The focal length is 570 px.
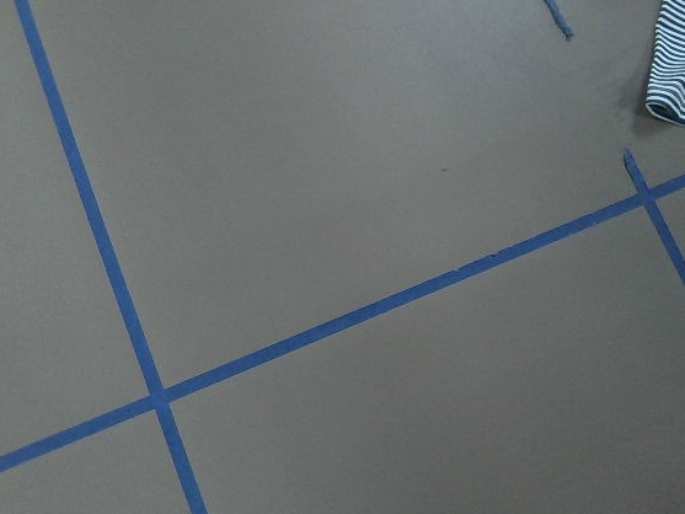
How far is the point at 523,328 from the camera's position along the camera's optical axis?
429 mm

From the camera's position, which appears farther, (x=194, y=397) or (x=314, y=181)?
(x=314, y=181)

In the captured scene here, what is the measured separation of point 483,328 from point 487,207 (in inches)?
3.73

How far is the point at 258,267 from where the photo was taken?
0.429 m

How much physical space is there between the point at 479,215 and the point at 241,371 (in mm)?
214

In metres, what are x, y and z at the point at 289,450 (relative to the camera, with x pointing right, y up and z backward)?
(-0.037, -0.137, -0.409)

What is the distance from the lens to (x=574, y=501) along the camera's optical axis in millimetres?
410

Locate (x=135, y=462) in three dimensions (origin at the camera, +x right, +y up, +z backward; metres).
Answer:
(-0.143, -0.143, -0.403)

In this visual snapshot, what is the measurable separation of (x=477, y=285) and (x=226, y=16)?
0.960 feet

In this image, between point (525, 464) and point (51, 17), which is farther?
point (51, 17)

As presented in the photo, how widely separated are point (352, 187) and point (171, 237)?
0.141 meters

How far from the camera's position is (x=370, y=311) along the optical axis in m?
0.427

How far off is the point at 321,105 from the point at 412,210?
0.364 ft

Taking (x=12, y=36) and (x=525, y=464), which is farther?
(x=12, y=36)

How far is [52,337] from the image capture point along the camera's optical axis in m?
0.415

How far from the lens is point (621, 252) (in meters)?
0.442

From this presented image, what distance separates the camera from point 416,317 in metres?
0.428

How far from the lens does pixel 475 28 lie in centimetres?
46.9

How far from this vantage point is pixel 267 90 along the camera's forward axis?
453mm

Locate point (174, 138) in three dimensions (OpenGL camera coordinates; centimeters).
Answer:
(-12.9, 9.1, -44.3)
